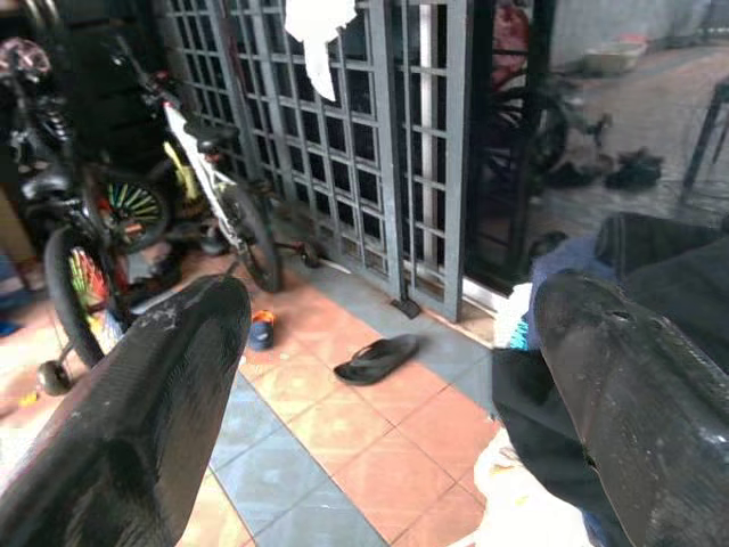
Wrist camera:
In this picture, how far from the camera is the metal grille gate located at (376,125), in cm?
Approximately 119.7 cm.
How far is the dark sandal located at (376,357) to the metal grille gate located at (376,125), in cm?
Approximately 59.7 cm.
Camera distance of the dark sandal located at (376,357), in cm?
It's roughly 121.4 cm from the lens.
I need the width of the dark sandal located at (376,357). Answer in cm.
Around 9.4 cm, I'd say.
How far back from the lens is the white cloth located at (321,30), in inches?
Close to 45.6 in.
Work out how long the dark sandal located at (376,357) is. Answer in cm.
23.4 cm or so.
